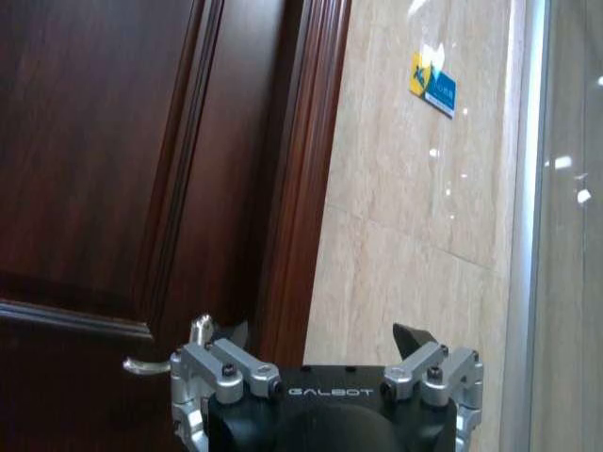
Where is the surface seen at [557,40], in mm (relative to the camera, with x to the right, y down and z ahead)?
(586, -333, 708)

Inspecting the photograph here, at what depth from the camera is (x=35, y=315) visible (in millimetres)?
391

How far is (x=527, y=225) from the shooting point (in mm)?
655

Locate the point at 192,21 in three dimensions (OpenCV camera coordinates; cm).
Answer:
(-18.2, -25.8, 50.1)

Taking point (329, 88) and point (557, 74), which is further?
point (557, 74)

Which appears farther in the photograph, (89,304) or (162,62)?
(162,62)

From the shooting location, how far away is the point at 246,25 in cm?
53.7

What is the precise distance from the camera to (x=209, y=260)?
489 millimetres

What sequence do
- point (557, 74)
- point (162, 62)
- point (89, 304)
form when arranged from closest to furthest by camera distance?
1. point (89, 304)
2. point (162, 62)
3. point (557, 74)

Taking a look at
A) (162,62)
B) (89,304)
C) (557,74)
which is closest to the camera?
(89,304)

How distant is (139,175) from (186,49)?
171mm

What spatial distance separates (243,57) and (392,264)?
368 millimetres

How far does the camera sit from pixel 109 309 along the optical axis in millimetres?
432

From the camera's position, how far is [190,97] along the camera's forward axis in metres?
0.50

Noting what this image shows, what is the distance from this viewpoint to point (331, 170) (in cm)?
48.1

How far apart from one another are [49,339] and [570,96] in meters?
1.02

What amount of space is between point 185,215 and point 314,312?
0.23 metres

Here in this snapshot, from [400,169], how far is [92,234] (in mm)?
486

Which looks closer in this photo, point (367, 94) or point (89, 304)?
point (89, 304)

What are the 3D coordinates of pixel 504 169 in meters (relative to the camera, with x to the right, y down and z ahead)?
(0.438, -0.103, 0.668)

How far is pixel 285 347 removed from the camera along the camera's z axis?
1.365 ft

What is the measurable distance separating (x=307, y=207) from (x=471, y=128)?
407mm

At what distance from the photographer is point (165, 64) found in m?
0.48
